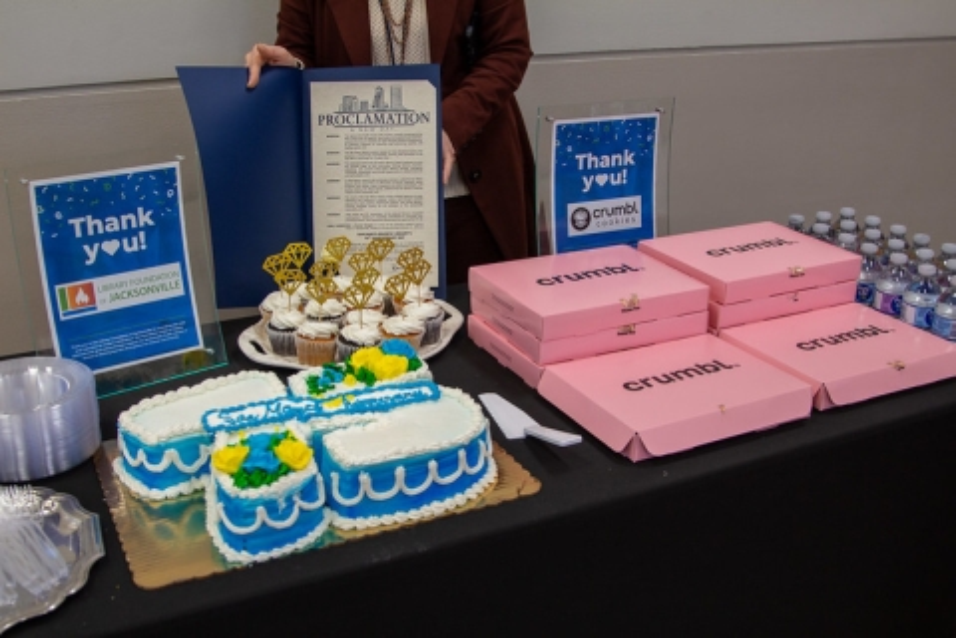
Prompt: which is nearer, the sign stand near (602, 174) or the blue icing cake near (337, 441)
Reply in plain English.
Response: It looks like the blue icing cake is nearer.

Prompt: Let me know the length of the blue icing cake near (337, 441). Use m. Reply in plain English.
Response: Looks like 0.51 meters.

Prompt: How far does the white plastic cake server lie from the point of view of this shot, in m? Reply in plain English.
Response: 2.12 meters.

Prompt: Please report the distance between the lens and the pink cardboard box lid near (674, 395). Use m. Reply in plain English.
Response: It's 2.13 meters away.

